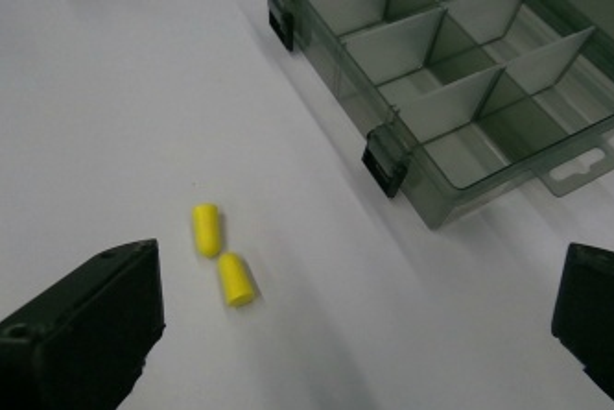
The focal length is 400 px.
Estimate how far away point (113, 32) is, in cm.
26.0
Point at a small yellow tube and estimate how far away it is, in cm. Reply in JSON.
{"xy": [236, 283], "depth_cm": 17.6}
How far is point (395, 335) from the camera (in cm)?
17.9
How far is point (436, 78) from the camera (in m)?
0.243
